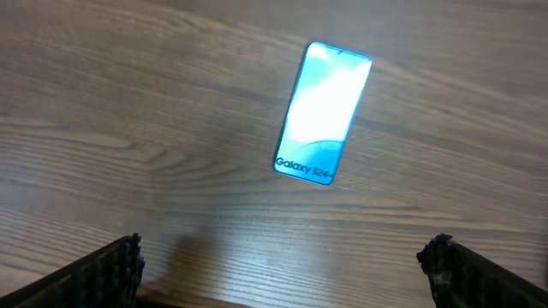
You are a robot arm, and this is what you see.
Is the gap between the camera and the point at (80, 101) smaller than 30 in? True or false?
true

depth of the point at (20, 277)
36.1 cm

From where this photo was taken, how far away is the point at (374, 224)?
35.5 cm

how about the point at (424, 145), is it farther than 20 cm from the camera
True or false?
true

